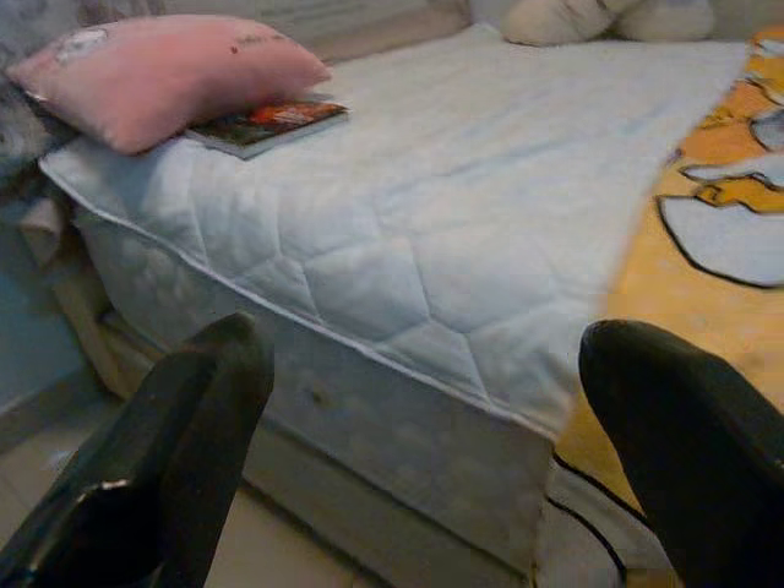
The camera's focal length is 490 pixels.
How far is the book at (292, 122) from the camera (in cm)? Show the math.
Actual size ≈ 19.9 cm
Opposite edges: (206, 145), (346, 108)
Size in pixels = √((346 − 206)² + (145 − 108)²) = 145 px
Depth = focal length × actual size / size in pixels = 490 × 19.9 / 145 = 67.2 cm
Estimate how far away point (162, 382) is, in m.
0.069
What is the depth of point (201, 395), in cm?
6.8
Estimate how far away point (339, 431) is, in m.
0.479
